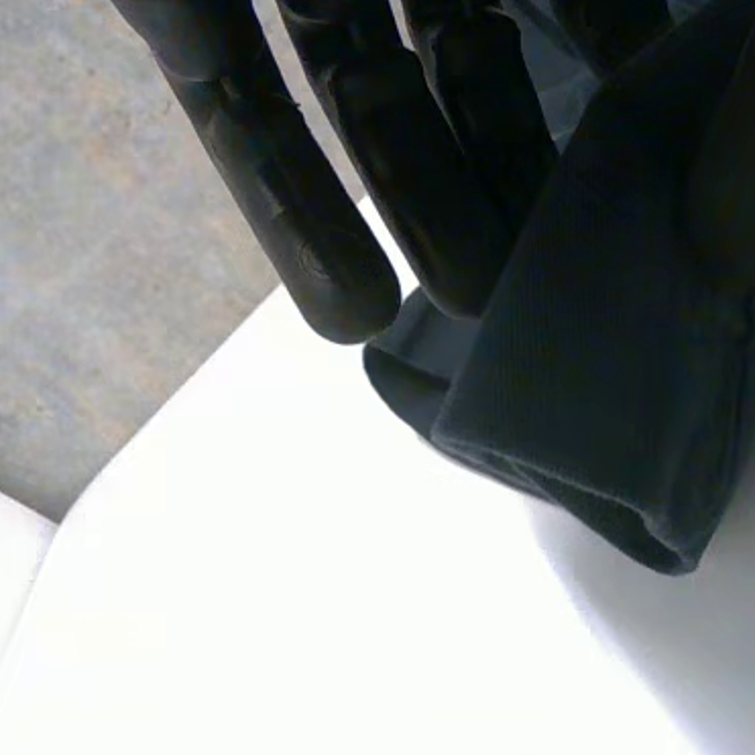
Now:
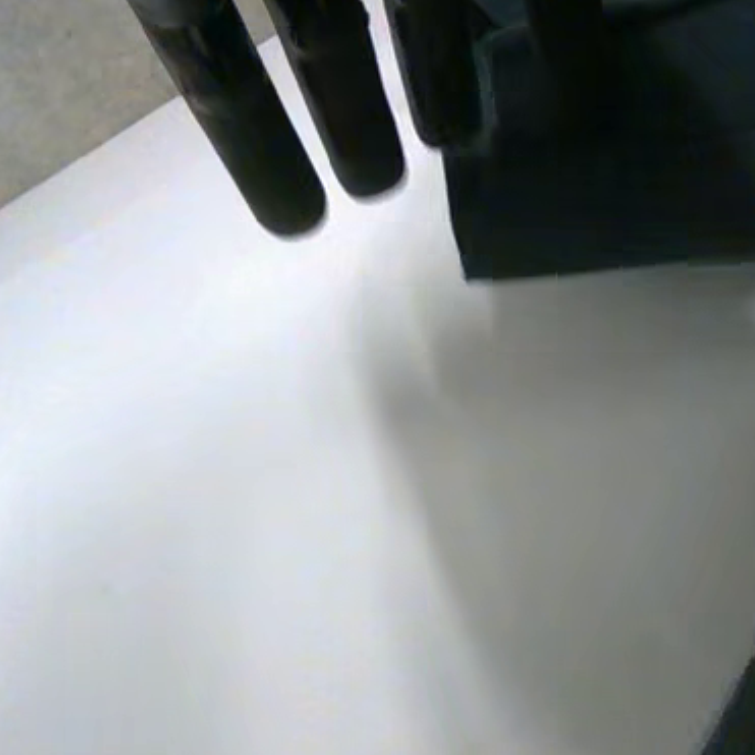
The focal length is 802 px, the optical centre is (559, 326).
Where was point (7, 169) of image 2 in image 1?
[124, 412]
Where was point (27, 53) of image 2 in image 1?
[128, 312]
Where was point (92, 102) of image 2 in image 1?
[184, 338]
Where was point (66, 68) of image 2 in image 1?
[159, 315]
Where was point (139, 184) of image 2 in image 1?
[228, 389]
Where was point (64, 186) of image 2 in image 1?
[171, 412]
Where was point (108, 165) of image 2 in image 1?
[203, 385]
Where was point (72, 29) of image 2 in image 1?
[159, 283]
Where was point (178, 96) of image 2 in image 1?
[250, 316]
